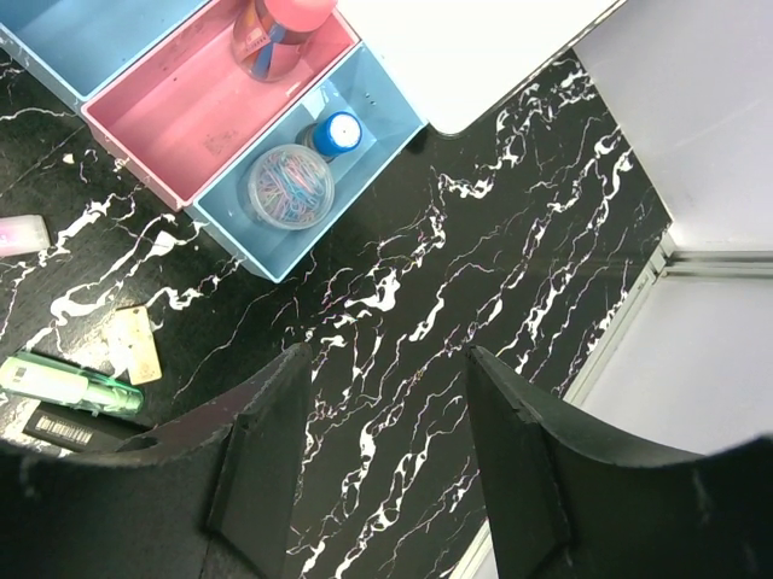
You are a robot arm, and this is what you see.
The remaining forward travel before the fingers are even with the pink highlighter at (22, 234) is fourteen centimetres.
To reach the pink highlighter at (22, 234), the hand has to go left.
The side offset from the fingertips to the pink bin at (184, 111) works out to fifteen centimetres left.
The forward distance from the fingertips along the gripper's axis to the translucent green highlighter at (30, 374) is eight centimetres.
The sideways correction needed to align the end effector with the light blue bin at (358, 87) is two centimetres left.
